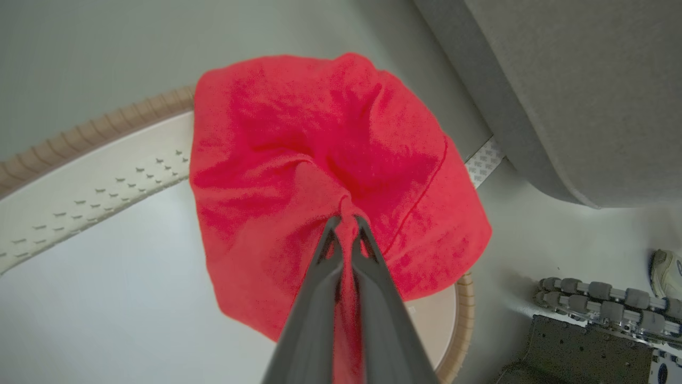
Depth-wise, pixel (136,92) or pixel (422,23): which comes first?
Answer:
pixel (136,92)
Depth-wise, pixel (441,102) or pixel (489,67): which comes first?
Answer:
pixel (489,67)
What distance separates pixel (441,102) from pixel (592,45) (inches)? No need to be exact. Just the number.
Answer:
7
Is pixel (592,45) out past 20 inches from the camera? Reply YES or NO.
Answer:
NO
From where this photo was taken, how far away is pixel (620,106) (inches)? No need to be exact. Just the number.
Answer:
8
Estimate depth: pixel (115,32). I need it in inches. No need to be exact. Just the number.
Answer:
9
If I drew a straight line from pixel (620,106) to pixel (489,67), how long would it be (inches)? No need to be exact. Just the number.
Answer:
5
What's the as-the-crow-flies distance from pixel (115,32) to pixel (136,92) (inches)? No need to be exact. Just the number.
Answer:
2
